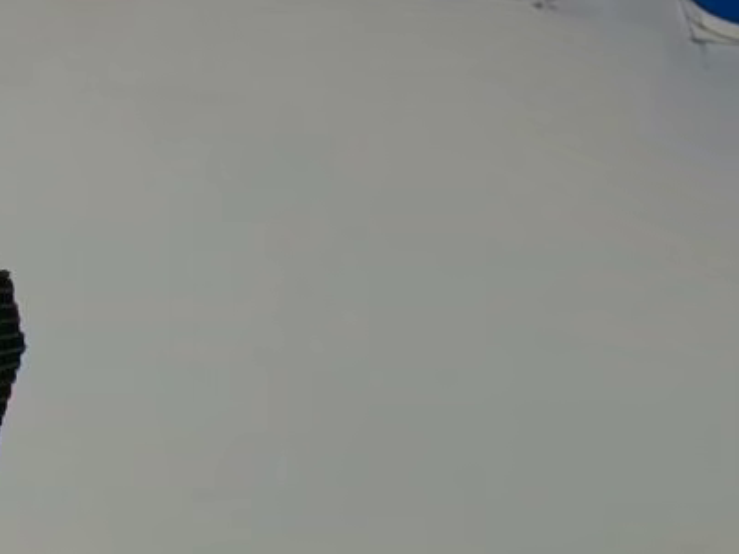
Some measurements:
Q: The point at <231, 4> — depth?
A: about 0.503 m
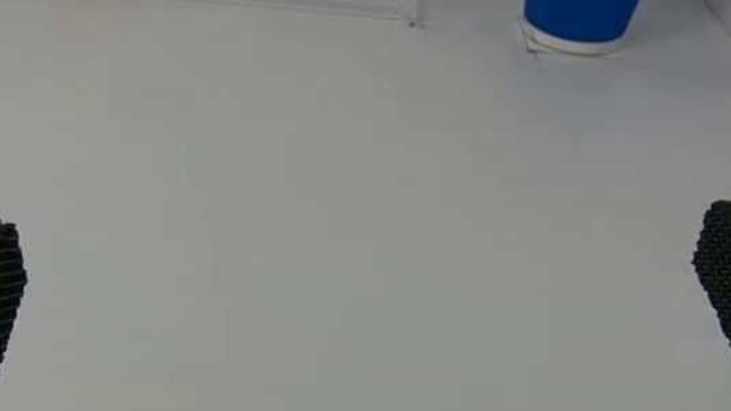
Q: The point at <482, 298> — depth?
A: about 0.334 m
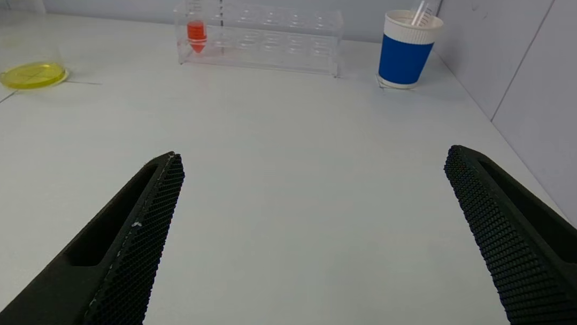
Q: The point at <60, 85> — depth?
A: about 0.440 m
